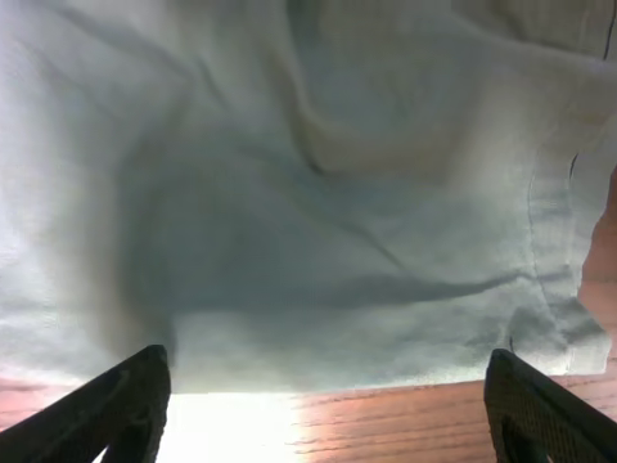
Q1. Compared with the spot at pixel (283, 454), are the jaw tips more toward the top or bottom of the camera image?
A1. Top.

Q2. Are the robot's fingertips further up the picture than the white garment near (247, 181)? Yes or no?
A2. No.

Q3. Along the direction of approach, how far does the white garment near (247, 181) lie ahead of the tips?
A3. 6.2 centimetres.

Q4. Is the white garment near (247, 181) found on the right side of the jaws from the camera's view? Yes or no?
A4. No.

